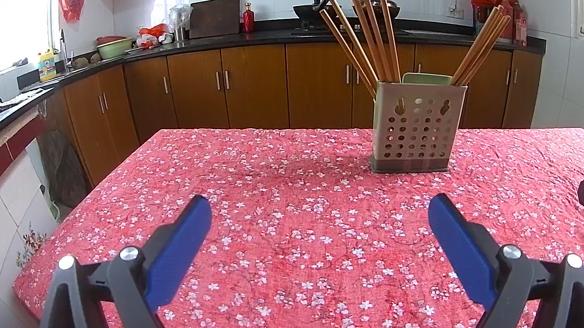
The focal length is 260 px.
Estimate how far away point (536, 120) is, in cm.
160.0
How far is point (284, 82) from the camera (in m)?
1.486
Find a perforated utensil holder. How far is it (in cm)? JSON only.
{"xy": [418, 113], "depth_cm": 35.1}
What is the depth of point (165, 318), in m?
0.156
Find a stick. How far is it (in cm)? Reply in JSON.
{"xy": [349, 55], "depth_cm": 32.6}
